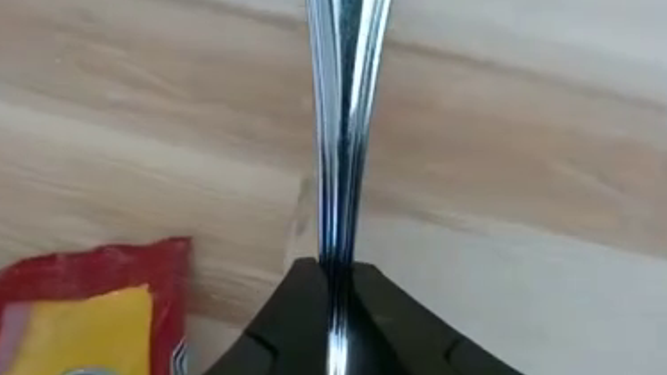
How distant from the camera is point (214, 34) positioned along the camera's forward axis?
0.438 ft

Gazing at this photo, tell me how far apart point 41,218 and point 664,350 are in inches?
6.36

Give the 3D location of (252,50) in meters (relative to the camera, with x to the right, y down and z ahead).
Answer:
(-0.019, -0.032, 0.134)

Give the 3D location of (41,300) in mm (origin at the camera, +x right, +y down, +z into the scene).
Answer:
(-71, 27, 134)

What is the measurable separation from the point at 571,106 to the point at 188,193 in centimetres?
9.3

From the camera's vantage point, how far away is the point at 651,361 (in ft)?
0.500

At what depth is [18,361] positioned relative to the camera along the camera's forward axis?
12.5cm

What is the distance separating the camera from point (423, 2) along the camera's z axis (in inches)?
5.21

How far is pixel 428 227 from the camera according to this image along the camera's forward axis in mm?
144

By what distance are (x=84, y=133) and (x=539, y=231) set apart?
114mm

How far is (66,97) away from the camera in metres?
0.136

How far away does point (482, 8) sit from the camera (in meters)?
0.133

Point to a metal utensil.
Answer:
[341, 77]

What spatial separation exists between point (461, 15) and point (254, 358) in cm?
9.6

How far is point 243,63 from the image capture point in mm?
135
